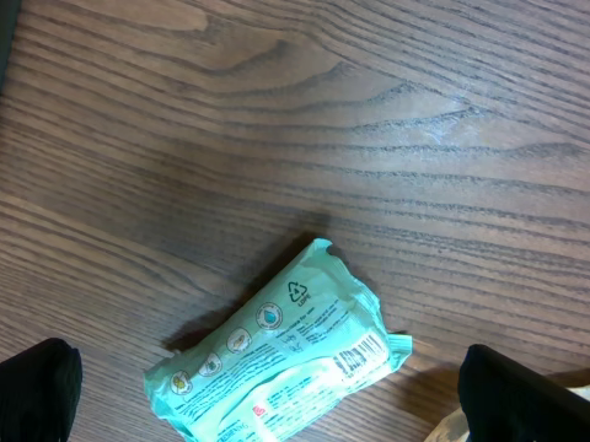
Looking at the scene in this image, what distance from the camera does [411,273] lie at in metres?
0.211

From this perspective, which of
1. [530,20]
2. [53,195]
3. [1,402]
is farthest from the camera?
[53,195]

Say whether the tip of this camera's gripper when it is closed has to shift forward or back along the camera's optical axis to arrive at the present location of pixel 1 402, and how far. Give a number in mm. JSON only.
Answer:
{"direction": "back", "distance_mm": 28}

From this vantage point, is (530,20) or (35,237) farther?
(35,237)

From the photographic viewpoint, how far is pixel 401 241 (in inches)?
8.19

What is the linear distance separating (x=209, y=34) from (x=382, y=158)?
4.09 inches

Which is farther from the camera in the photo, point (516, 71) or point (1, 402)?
point (516, 71)

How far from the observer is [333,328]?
19.2 cm

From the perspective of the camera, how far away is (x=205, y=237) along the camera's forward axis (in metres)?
0.211

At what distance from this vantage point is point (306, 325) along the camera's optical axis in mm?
189

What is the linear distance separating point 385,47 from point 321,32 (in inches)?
1.21

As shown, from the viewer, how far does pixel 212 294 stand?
8.54 inches

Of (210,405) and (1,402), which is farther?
(210,405)

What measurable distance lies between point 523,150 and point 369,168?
0.238ft

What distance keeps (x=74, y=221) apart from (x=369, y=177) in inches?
6.29

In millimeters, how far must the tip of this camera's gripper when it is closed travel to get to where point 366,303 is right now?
116

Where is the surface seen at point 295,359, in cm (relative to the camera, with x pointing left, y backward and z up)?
(0.0, -19.6, -6.8)

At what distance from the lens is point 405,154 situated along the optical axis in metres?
0.199

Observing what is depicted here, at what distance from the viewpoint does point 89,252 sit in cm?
21.4

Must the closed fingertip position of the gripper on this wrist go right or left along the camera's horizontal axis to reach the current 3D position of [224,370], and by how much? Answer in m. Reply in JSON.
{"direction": "left", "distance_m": 0.027}

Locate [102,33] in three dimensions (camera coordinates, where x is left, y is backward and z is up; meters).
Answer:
(0.096, -0.191, 0.093)

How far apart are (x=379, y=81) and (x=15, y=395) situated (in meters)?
0.183

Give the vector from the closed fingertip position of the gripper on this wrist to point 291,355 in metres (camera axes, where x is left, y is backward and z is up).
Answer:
(-0.006, -0.100, -0.032)

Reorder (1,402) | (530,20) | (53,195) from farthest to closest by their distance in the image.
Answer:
(53,195), (530,20), (1,402)

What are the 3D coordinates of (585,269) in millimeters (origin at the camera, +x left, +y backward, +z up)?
(-145, -208, -24)

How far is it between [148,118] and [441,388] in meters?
0.214

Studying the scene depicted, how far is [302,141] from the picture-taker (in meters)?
0.199
